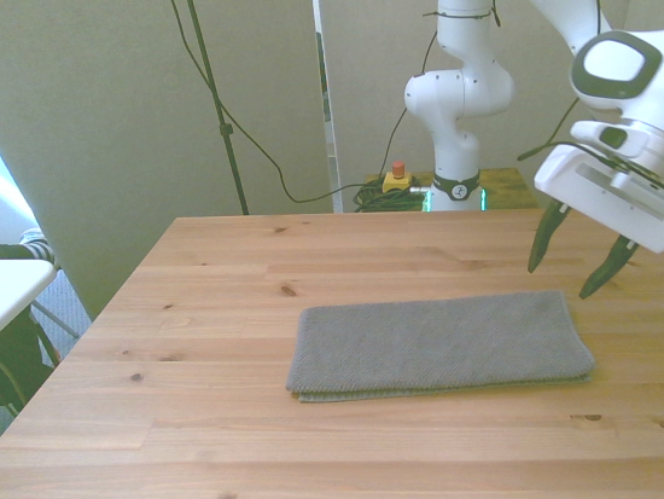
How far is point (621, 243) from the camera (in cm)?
61.4
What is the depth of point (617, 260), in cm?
62.1
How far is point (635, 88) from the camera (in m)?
0.559
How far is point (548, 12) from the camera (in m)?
0.721
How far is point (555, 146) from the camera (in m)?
0.598
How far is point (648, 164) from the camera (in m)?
0.554
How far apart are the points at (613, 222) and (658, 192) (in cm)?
6.5
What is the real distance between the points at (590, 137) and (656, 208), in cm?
13.8
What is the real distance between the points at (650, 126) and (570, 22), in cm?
26.9
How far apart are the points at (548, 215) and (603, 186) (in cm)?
7.3
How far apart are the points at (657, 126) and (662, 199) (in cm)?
9.9
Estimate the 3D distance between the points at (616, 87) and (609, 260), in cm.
21.8
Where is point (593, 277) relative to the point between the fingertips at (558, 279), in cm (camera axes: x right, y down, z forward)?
4.7, -0.3, -0.1
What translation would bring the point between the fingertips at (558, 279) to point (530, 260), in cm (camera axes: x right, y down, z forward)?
-4.0, -2.7, -0.6
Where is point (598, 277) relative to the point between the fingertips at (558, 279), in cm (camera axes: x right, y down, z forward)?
4.9, -0.4, -1.1
